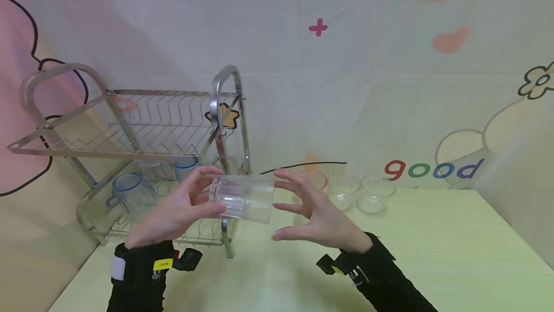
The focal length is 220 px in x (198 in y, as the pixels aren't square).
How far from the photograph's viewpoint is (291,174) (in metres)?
0.32

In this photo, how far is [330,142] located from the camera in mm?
587

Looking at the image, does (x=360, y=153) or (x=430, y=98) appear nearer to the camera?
(x=430, y=98)

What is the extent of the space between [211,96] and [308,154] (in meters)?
0.35

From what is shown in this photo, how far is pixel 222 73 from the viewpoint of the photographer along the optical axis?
34.2 centimetres

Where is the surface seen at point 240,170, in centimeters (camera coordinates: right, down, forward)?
(-8.6, 4.0, 58.7)

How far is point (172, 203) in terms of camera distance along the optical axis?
12.17 inches

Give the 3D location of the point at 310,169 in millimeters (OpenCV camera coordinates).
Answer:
(107, 41, 642)

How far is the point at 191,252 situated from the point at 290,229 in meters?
0.15

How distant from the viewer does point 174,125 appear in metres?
0.48

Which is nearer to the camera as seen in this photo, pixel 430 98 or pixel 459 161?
pixel 430 98

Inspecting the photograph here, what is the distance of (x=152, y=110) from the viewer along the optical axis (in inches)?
19.48

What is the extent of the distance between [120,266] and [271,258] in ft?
0.97

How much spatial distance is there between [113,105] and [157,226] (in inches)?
14.82

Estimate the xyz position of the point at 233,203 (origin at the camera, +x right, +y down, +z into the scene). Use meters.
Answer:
(-0.059, 0.076, 0.327)

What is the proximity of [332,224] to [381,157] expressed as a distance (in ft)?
1.27

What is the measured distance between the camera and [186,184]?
0.33 m

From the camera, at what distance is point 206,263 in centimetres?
49.2

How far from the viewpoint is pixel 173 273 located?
48.0 centimetres

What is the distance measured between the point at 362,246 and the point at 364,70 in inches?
15.12
